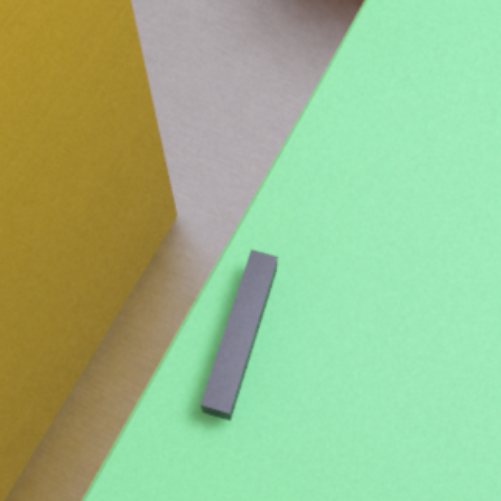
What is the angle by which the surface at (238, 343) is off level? 0 degrees
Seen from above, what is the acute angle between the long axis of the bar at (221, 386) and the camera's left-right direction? 73 degrees
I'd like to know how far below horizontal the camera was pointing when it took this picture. 66 degrees
